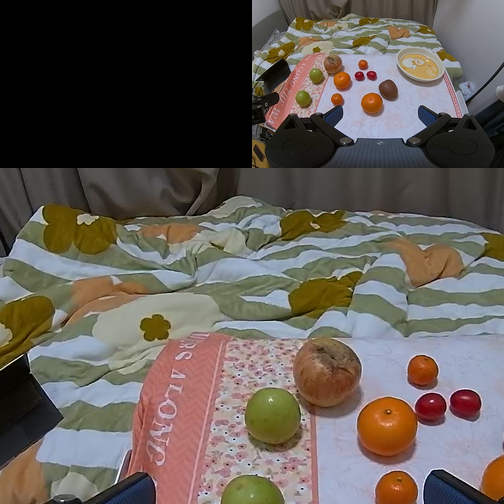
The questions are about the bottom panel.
Judging by the image, how wide do you think the red apple at (326, 371) is? Round it. Spell it out.
Three inches

Give me the depth of the red apple at (326, 371). Round it. Spell it out.
Sixteen inches

